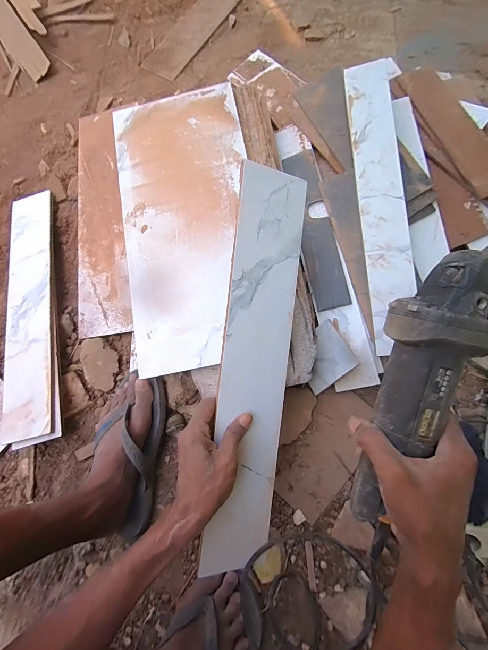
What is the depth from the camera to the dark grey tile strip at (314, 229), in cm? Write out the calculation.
Edges: (294, 155), (334, 309)
Actual span across the view ≈ 28.1 cm
Span in the image = √((334 − 294)² + (309 − 155)²) = 159 px
Focal length ≈ 300 px
Depth = focal length × actual span ÷ span in the image = 300 × 28.1 ÷ 159 = 53.0 cm
